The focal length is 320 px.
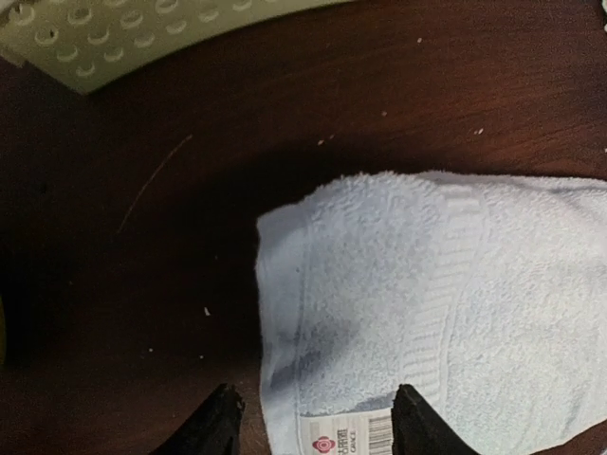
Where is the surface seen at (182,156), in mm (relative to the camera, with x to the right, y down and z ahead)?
(-56, -35, 129)

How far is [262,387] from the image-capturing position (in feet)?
0.420

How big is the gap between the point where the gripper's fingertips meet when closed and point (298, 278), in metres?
0.049

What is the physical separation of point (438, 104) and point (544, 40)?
0.125m

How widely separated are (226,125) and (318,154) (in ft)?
0.140

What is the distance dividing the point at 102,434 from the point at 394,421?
15.0 cm

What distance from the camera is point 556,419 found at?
141 mm

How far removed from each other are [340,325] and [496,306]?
0.082 m

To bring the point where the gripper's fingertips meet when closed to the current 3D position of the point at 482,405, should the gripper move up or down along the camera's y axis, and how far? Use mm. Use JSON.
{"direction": "down", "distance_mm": 38}

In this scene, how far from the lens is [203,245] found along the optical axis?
0.429ft

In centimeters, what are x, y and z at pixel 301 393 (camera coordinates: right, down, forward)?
(-0.4, 6.7, 12.6)

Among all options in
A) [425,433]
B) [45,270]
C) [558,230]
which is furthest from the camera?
[558,230]

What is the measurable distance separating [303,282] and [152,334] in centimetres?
7.4

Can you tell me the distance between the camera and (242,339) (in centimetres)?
13.3

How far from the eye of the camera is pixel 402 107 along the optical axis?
0.461 ft

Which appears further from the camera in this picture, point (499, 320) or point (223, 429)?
point (499, 320)

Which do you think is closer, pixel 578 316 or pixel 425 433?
pixel 425 433

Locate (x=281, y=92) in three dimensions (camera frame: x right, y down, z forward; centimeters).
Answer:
(-1.4, -6.5, 13.4)

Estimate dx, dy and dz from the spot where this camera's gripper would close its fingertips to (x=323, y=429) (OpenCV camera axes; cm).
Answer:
(0.5, 3.4, 3.4)

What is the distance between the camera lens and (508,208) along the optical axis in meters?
0.135

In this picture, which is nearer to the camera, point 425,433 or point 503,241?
point 425,433

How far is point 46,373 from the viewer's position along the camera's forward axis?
4.73 inches

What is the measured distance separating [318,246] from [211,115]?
0.246 ft

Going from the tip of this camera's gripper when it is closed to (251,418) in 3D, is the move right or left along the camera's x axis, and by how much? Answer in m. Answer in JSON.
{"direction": "left", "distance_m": 0.029}

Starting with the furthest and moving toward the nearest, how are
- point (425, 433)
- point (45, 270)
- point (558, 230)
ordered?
1. point (558, 230)
2. point (45, 270)
3. point (425, 433)

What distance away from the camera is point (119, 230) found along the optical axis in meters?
0.126

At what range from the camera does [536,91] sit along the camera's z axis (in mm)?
151
